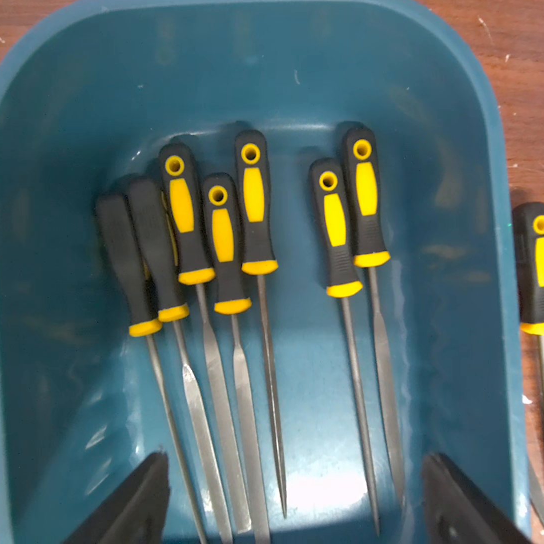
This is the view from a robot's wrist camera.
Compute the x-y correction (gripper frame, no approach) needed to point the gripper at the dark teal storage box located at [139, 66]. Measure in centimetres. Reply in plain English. You'd move 5.5 cm to the left and 9.4 cm up.
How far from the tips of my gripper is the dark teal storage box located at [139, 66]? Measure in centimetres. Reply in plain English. 13.4 cm from the fingertips.
